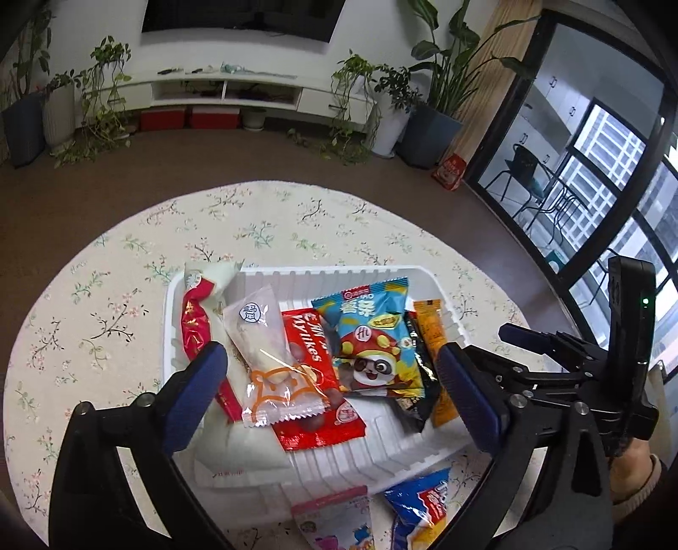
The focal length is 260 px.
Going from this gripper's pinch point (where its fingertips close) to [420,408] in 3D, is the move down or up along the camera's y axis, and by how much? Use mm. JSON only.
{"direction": "down", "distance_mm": 69}

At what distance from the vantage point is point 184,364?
155mm

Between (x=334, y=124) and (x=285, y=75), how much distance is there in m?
0.50

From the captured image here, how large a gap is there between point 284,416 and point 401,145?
219.6 centimetres

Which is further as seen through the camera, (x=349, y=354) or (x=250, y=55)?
(x=250, y=55)

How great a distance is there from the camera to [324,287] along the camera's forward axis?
0.25 m

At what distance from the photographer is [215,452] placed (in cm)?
10.5

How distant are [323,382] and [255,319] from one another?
5.7cm

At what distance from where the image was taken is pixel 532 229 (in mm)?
1908

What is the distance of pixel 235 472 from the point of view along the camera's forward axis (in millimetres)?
100

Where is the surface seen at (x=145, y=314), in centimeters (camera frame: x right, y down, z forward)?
(-16.0, 3.7, 18.3)

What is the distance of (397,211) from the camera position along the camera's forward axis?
4.551 feet

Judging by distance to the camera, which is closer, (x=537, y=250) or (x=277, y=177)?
(x=277, y=177)

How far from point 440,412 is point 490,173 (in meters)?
2.69

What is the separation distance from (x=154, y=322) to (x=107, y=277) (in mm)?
77

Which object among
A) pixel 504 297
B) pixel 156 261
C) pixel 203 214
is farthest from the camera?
pixel 504 297

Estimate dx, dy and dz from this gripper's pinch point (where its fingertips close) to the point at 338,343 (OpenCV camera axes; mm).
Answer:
(6, 20, 63)

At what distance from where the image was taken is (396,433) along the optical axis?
0.18m

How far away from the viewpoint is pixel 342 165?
1541 mm

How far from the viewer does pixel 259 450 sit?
0.349ft

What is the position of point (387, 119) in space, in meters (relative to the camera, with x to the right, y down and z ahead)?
(0.405, -1.090, 1.631)

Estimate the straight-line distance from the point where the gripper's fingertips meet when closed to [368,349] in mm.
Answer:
56

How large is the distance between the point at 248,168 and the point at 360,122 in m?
0.88

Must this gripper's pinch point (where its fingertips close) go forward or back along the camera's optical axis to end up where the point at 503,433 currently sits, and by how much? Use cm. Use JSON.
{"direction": "back", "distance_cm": 7.7}

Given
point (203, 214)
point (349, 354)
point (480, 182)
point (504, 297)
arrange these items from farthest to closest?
point (480, 182), point (504, 297), point (203, 214), point (349, 354)

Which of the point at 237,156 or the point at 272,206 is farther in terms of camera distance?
the point at 237,156

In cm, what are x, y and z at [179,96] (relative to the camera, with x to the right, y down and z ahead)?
(-97.7, -112.5, 119.0)
